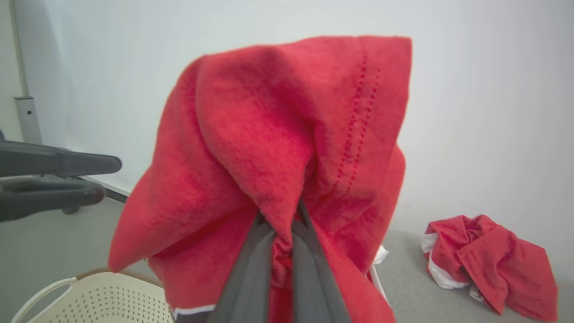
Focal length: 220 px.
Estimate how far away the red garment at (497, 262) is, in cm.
31.1
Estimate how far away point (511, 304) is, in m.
0.30
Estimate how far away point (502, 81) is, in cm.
45.7
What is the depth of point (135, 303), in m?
0.48
